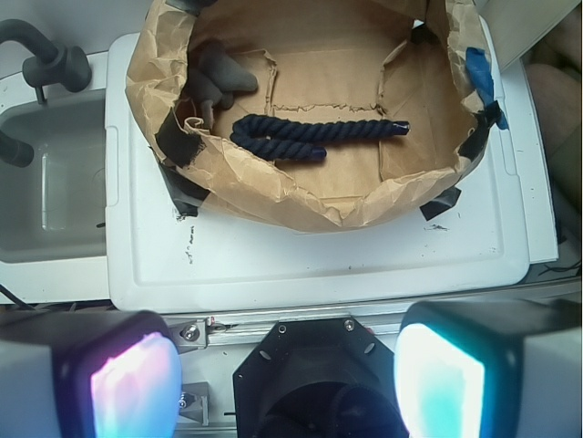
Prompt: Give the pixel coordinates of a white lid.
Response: x=319, y=256

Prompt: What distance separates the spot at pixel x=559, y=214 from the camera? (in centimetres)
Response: 28.5cm

